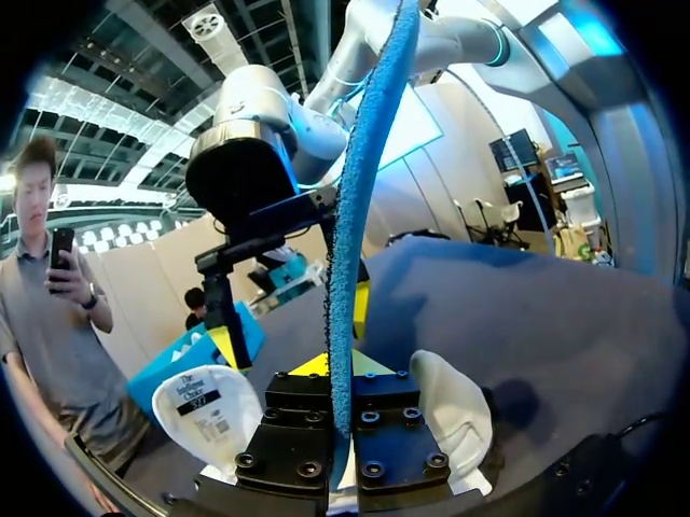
Operator: Any idea how far the spot at 154,312 is from the spot at 171,180?
a. 3.55 meters b. 5.08 meters
Robot: b
Operator: I need to know: is the spot at 415,223 over 3 meters from the camera?
a. Yes b. No
Robot: b
Operator: Depth ordering question: the spot at 250,91 in front of the spot at 441,428 relative to the camera?
a. No b. Yes
Robot: a
Operator: distance from camera to the spot at 171,180?
a. 9.55 meters b. 4.67 meters
Robot: b
Operator: Give the depth of the spot at 444,150 relative to the camera.
a. 3.41 meters b. 1.91 meters c. 0.60 meters d. 1.07 meters
Robot: b
Operator: Estimate depth: the spot at 169,399.
a. 0.09 meters b. 0.05 meters c. 0.02 meters
Robot: a
